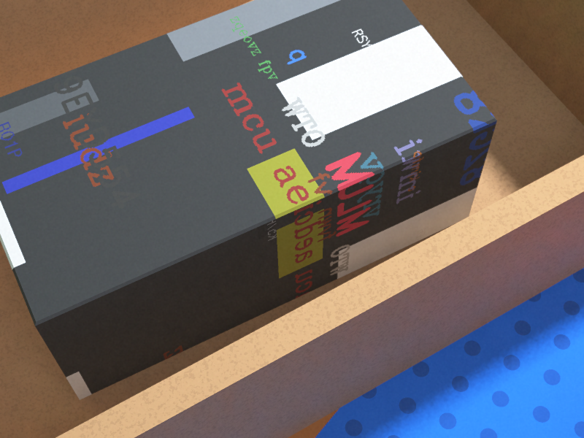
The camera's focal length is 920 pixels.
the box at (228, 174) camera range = 302 mm
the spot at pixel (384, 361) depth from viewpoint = 317 mm
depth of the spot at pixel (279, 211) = 294 mm
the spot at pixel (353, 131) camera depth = 311 mm
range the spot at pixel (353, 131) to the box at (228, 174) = 45 mm
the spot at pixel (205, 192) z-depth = 299 mm
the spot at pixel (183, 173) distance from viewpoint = 302 mm
